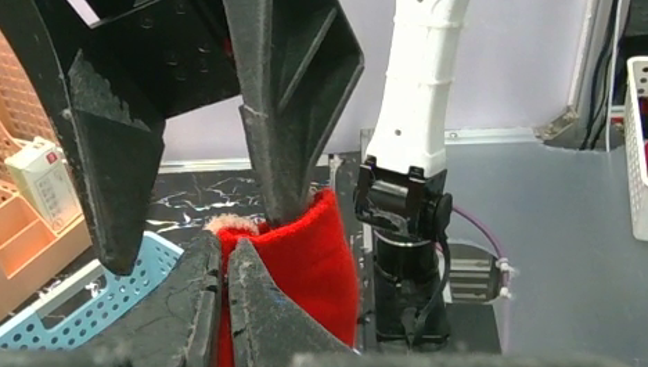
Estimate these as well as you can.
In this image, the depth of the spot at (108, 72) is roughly 8.2 inches.
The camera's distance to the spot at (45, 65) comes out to 7.4 inches.
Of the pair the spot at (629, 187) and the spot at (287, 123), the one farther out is the spot at (629, 187).
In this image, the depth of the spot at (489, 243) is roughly 28.4 inches.
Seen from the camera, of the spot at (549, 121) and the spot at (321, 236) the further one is the spot at (549, 121).
